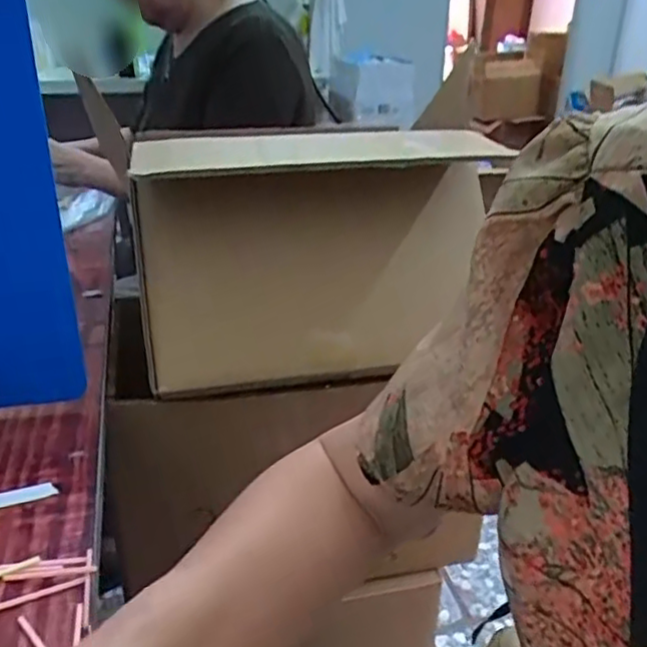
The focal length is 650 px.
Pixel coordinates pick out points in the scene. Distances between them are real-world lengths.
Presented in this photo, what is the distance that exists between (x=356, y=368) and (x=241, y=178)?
231mm

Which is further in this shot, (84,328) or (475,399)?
(84,328)

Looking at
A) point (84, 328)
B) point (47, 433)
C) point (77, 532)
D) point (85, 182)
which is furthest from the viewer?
point (85, 182)

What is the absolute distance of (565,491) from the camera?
251 millimetres

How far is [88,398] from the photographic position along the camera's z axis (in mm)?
641

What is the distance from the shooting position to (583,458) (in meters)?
0.247

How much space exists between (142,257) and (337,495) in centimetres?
38.1

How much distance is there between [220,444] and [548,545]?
49.9cm

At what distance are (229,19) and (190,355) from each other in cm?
63.1

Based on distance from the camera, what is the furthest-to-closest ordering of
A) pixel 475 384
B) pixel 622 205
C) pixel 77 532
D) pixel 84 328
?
pixel 84 328 > pixel 77 532 > pixel 475 384 > pixel 622 205

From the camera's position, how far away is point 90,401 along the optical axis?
0.638 metres

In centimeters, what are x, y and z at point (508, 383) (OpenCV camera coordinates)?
(7.8, 2.5, 27.4)

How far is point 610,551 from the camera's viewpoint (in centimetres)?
23.2

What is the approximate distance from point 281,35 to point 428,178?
424 millimetres

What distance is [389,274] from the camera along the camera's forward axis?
68.3 cm

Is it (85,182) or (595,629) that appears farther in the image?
(85,182)

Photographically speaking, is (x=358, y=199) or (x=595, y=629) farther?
(x=358, y=199)

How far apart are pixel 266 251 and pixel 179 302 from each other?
10.7 cm

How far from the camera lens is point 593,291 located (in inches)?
9.05

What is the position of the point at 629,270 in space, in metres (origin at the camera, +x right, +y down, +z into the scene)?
(0.107, -0.018, 0.226)

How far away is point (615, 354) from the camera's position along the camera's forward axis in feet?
0.765

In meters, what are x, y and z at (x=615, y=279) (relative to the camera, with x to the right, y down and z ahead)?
(0.103, -0.015, 0.228)

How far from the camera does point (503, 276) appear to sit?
0.265m
